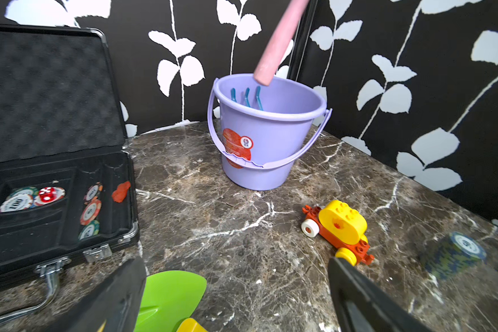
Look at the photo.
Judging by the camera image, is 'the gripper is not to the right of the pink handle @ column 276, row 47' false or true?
True
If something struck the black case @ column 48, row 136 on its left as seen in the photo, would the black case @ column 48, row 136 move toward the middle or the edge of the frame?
The middle
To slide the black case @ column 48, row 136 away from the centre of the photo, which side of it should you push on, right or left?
Right
